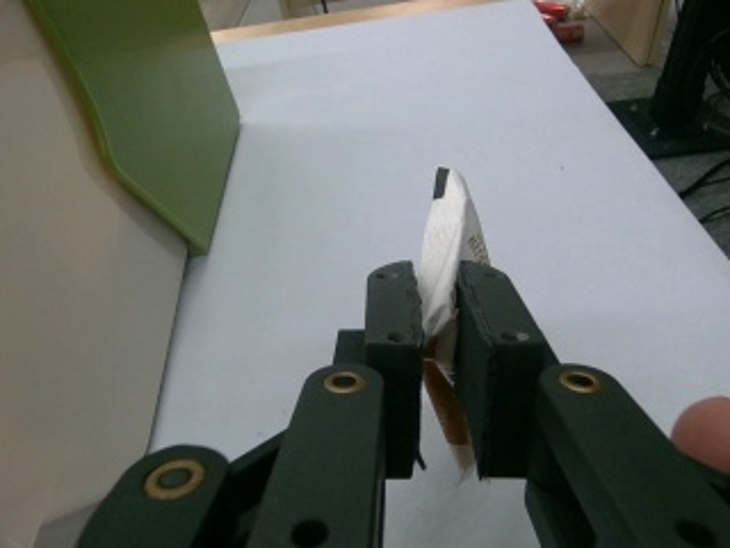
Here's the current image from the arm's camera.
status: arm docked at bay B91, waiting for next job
### Any idea how far the white paper packet @ (450, 243) is from pixel (96, 270)?
approximately 104 mm

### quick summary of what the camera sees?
A dark two-jaw gripper is pinching a small white packet above a white surface, with a green panel on the left and some cables at the upper right.

### Of the white paper packet @ (450, 243) and pixel (343, 418), which is a longer way from the camera?
the white paper packet @ (450, 243)

### Is the separation between pixel (110, 380) and the camera under 260 mm? (yes/no)
yes

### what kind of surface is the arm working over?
A flat white tabletop.

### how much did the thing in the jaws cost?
Can't tell from the photo.

### Work out whether pixel (160, 133) or pixel (96, 270) is the more distant one.
pixel (160, 133)

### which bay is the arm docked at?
It's docked at bay B91.

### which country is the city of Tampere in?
Finland.

